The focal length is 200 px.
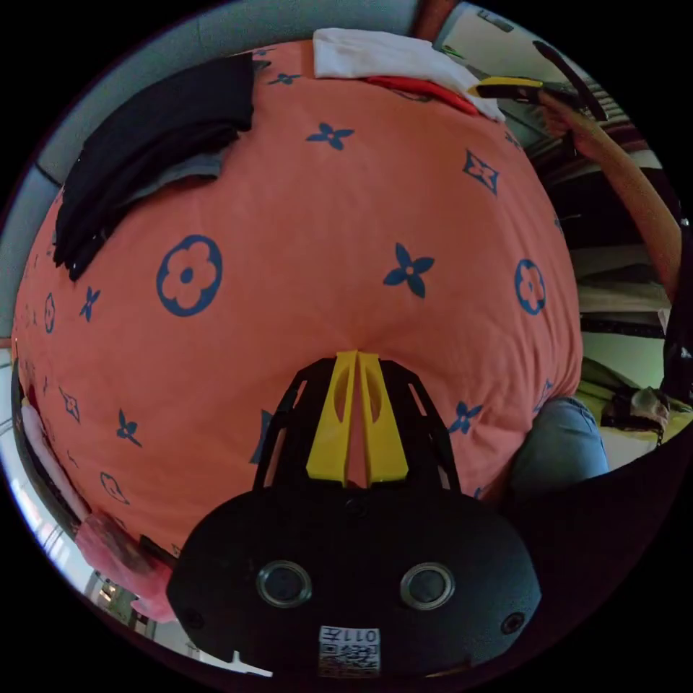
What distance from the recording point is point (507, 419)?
8.62 inches

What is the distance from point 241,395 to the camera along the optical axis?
169 millimetres

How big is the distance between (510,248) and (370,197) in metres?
0.187

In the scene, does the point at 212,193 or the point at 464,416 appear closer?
the point at 212,193

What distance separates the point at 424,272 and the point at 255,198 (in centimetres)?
17.7

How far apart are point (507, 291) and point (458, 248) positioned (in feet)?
0.276

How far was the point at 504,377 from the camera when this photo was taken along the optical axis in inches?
8.15

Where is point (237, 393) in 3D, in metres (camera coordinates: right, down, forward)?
(-0.103, 0.037, 0.168)

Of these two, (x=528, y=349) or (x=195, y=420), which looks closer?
(x=195, y=420)

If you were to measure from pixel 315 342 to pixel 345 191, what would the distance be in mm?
147

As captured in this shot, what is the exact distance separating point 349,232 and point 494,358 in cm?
20.7

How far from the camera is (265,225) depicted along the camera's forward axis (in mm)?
153

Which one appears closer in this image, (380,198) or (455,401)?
(380,198)

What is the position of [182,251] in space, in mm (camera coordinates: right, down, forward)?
(-161, -97, 141)

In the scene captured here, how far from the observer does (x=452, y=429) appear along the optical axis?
202mm

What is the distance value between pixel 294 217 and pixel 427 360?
0.182 m

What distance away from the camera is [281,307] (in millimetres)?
166

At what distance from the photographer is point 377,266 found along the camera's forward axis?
171 millimetres

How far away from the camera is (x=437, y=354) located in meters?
0.189

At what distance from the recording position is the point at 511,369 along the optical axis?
0.207 m

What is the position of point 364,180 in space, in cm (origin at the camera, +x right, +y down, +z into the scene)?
(1.4, -16.9, 15.8)
